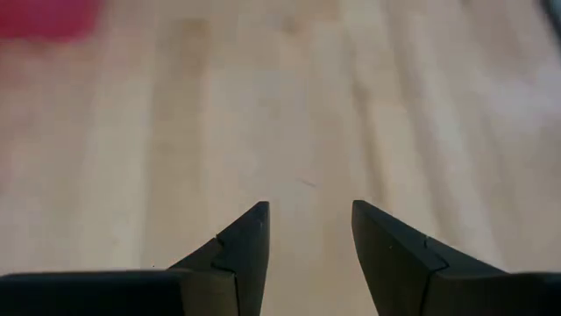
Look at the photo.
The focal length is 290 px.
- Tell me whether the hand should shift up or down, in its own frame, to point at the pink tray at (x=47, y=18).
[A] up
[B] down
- A
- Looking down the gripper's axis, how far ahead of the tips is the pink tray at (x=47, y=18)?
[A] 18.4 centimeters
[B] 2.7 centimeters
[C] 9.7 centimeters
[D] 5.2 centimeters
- A
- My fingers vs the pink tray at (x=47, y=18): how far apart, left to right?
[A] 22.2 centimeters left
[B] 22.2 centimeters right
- A
